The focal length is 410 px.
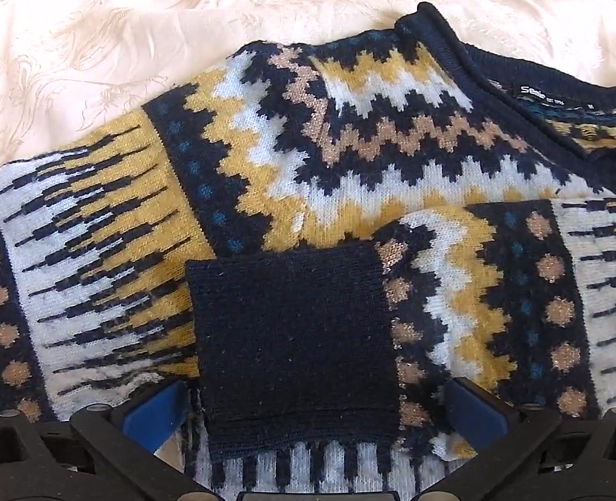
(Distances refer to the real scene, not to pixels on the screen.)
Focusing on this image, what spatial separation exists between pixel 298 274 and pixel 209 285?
0.03 meters

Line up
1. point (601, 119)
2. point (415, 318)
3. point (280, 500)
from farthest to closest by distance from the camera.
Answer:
1. point (601, 119)
2. point (415, 318)
3. point (280, 500)

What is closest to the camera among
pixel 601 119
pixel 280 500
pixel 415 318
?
pixel 280 500

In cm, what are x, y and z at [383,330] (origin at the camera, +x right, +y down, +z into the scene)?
(2.3, 2.4, 12.2)

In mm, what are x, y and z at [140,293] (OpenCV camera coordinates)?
(-56, 13, 127)

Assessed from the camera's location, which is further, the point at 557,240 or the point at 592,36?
the point at 592,36

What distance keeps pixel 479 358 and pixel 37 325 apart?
15.0 cm

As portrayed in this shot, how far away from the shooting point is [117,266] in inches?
5.10

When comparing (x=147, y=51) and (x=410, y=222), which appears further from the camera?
(x=147, y=51)

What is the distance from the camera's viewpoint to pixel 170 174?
0.469 feet

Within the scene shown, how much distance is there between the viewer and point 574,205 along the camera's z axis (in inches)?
5.45

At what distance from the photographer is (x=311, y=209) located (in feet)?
0.46

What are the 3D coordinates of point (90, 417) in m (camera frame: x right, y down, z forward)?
(-0.053, 0.038, 0.082)

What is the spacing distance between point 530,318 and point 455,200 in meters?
0.05

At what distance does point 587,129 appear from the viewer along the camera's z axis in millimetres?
163

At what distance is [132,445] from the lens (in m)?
0.07

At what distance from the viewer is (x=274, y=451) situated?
0.358 ft

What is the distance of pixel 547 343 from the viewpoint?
0.12 metres

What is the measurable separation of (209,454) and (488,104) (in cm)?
17.6

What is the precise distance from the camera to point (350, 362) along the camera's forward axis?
11.8 cm

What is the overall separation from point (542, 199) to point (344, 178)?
0.256 ft

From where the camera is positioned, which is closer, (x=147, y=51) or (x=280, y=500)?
(x=280, y=500)

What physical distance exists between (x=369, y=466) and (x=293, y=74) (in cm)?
14.6
